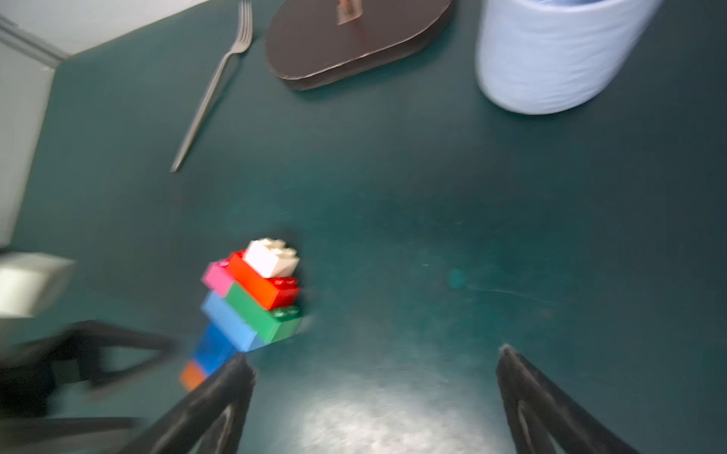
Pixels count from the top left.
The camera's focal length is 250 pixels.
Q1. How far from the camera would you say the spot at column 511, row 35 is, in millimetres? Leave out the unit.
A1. 160

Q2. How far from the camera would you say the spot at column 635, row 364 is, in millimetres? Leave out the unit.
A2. 165

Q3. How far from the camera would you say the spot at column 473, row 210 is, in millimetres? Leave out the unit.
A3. 216

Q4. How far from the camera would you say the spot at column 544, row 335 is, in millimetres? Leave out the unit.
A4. 183

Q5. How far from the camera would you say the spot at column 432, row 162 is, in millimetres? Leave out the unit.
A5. 235

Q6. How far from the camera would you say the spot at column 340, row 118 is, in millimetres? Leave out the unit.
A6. 277

